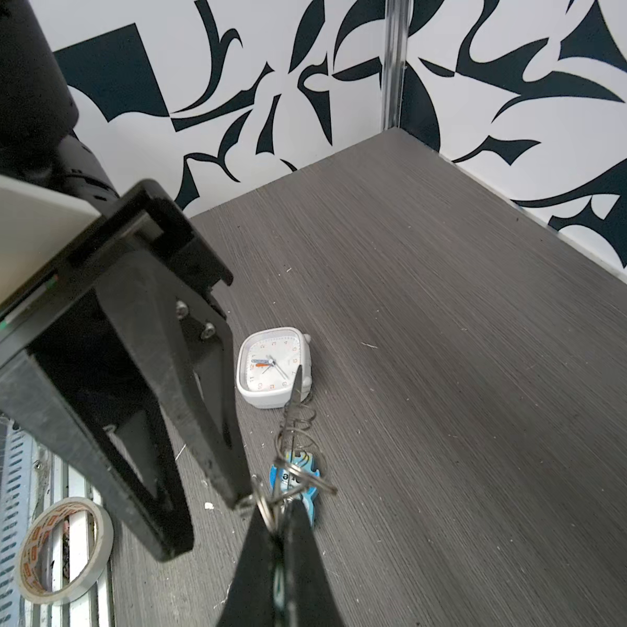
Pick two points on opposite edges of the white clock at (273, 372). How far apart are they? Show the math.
Real span: about 9.8 cm
Edges: (272, 329), (275, 407)
Span in the image = sqrt((275 - 272)^2 + (407 - 329)^2) = 78 px
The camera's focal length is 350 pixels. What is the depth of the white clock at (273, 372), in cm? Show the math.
Distance from the camera = focal length * real span / span in the image = 350 * 9.8 / 78 = 44.0 cm
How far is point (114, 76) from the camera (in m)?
0.583
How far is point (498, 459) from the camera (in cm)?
36.6
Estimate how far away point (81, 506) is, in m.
0.394
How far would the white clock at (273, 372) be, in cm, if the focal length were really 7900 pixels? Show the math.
Distance from the camera = focal length * real span / span in the image = 7900 * 9.8 / 78 = 992.6 cm
